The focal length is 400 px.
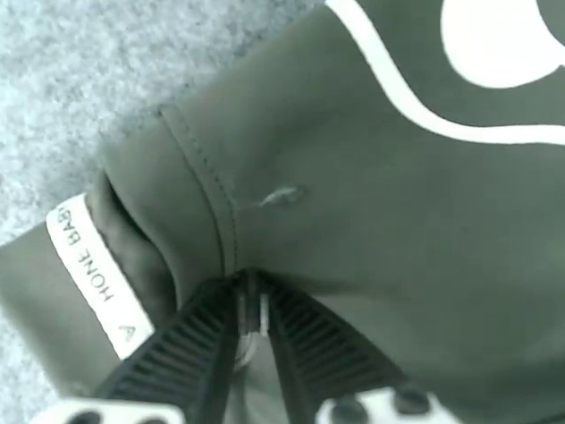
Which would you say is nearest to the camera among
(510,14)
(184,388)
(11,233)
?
(184,388)

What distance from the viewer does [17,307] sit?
112mm

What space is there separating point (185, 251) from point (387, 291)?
61 millimetres

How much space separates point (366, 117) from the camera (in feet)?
0.359

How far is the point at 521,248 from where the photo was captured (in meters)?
0.118

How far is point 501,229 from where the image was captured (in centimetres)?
11.7

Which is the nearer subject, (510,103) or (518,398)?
(510,103)

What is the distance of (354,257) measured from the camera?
118mm

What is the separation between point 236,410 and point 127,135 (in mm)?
92

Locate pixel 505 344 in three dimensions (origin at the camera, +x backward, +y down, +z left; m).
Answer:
(-0.126, 0.041, -0.069)

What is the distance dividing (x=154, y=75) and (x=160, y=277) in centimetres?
5.7

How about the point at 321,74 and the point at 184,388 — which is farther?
the point at 321,74

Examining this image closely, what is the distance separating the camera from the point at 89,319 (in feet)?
0.372

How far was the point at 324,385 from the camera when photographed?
0.084 meters

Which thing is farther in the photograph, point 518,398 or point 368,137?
point 518,398

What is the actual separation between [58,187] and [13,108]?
0.082 feet

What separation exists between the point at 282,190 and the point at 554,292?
3.41 inches

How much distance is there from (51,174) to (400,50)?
0.105 m

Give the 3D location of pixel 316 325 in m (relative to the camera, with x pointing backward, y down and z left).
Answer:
(-0.101, 0.028, -0.009)

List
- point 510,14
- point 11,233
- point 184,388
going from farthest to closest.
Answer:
point 11,233 → point 510,14 → point 184,388

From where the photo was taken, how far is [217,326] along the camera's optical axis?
0.101 m

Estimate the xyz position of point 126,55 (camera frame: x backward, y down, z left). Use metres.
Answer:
(-0.112, -0.043, 0.043)

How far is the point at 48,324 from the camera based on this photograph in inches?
4.46
